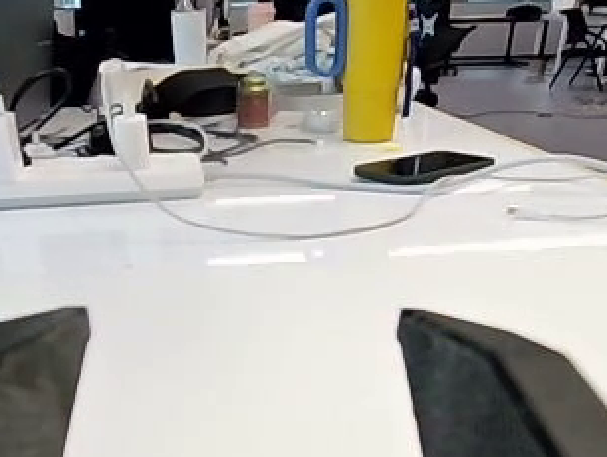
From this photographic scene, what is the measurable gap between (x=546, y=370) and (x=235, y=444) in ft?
0.596

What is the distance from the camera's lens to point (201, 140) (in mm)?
839

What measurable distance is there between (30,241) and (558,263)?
391 mm

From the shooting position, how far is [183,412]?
0.823ft

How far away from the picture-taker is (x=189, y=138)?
33.56 inches

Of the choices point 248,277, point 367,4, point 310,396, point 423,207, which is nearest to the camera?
point 310,396

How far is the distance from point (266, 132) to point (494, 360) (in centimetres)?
86.2

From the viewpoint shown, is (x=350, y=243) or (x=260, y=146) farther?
(x=260, y=146)

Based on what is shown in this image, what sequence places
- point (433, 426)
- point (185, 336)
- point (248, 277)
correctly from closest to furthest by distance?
point (433, 426) < point (185, 336) < point (248, 277)

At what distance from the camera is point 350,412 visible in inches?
10.12

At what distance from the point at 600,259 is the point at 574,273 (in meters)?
0.037

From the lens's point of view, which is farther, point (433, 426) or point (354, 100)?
point (354, 100)

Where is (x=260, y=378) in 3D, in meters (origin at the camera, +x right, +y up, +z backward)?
(-0.020, -0.071, -0.279)

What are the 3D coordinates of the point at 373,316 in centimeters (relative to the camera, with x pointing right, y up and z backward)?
(4.0, -5.1, -34.8)

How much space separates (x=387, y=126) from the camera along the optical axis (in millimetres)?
842

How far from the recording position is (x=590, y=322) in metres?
0.350

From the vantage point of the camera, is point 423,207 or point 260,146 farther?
point 260,146

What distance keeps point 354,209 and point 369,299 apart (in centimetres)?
19.5

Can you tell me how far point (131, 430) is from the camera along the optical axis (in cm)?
23.7

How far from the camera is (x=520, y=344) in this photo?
0.257 feet

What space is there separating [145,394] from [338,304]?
0.138m

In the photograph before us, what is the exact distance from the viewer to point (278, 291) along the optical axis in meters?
0.379

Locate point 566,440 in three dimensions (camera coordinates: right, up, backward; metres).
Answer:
(0.027, -0.022, -0.064)
